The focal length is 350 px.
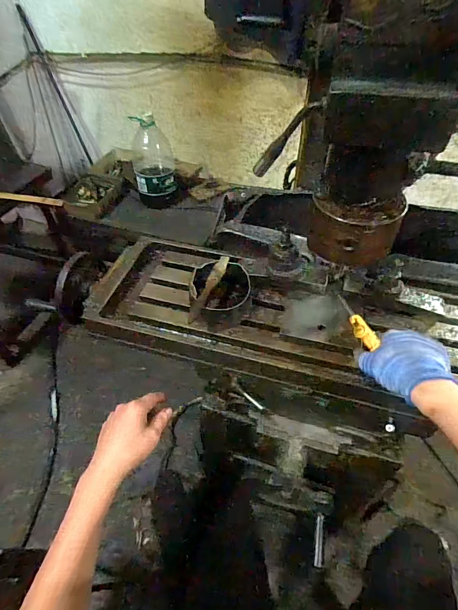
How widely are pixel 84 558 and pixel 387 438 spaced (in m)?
0.539

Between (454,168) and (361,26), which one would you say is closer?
(361,26)

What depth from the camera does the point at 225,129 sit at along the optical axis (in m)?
1.707

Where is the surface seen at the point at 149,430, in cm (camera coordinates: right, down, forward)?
(-10.1, 15.9, 44.7)

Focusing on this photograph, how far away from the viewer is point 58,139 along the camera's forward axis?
77.16 inches

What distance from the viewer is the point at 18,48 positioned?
1671mm

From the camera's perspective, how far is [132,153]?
1.757 meters

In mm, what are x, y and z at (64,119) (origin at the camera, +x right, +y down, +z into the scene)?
(-893, -1010, 1924)

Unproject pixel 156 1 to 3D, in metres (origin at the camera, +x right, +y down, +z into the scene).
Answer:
(-0.285, -1.193, 1.390)

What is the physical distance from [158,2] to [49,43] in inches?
24.22

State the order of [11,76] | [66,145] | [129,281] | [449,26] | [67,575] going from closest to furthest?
[449,26]
[67,575]
[129,281]
[11,76]
[66,145]

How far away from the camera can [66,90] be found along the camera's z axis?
1.812 m

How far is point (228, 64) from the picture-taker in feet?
4.832

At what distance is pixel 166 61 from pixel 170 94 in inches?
4.96

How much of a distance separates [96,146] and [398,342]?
6.661ft

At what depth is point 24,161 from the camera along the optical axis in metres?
1.531

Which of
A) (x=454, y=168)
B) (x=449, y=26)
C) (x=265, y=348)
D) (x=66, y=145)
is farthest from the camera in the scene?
(x=66, y=145)

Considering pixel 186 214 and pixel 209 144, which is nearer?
pixel 186 214

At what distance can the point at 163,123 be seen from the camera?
68.33 inches

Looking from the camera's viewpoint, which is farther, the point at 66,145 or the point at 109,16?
the point at 66,145

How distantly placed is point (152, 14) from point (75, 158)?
90.7cm

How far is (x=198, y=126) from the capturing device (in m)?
1.721

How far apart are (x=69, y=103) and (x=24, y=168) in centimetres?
56.5
